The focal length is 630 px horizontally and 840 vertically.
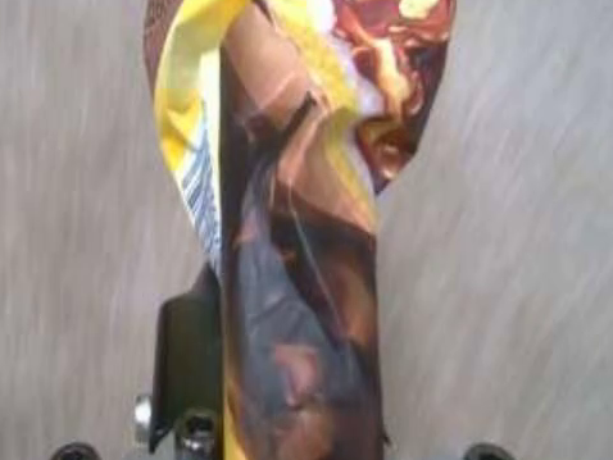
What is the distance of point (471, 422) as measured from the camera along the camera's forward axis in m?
0.276

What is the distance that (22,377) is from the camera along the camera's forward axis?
0.241 meters

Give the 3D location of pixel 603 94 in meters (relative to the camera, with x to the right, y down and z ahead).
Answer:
(0.175, -0.061, 0.421)

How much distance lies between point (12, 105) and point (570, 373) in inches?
11.46

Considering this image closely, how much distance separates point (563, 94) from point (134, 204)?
26.7 cm

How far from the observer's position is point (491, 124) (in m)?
0.385

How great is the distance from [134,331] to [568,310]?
8.03 inches

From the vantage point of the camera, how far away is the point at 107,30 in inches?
14.35

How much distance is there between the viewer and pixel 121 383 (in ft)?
0.813

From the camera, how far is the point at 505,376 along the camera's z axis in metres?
0.293

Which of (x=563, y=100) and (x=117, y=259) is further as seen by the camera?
(x=563, y=100)

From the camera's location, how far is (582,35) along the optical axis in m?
0.452

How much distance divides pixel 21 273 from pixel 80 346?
4.2 cm

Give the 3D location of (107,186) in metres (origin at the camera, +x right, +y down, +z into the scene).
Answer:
(-0.100, -0.017, 0.301)

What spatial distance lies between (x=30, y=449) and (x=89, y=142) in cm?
13.3

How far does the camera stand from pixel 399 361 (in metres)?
0.284

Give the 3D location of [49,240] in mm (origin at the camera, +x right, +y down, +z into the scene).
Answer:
(-121, 3, 277)

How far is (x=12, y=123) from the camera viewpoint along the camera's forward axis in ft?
1.019

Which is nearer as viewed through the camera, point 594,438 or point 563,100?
point 594,438

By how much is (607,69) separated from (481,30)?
77 millimetres
